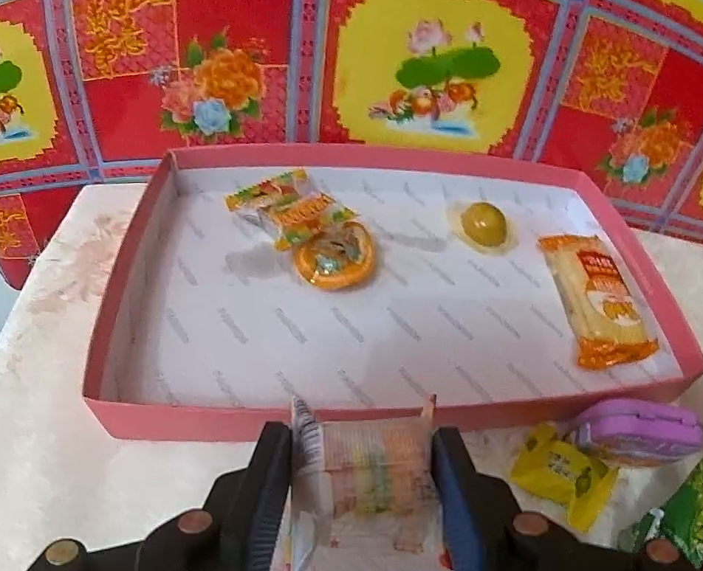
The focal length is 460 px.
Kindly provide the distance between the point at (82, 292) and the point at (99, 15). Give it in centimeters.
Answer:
15.8 cm
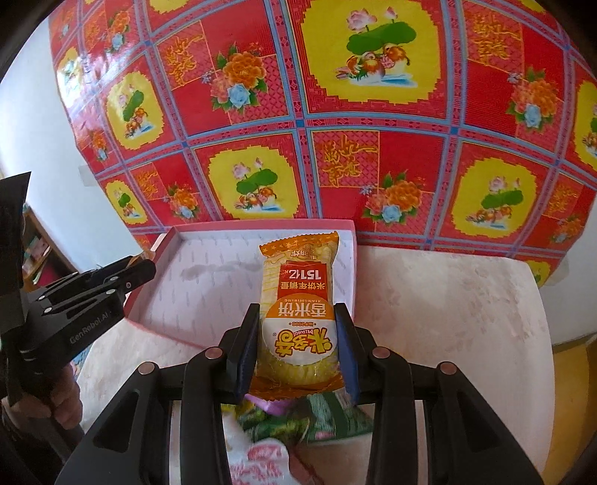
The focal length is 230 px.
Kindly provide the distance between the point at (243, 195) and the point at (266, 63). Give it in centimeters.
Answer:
16.5 cm
